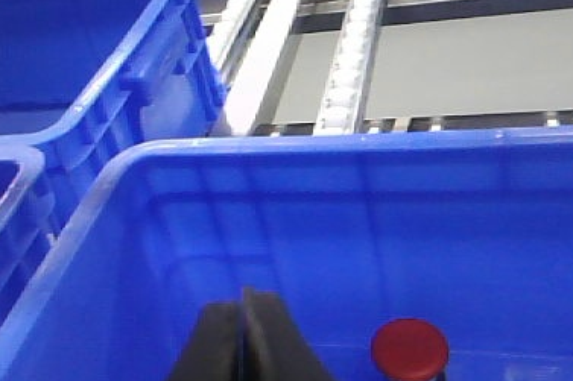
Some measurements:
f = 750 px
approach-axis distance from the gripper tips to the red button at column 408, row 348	22.7 centimeters
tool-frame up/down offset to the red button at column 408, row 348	16.0 centimeters down
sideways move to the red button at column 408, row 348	8.8 centimeters to the right
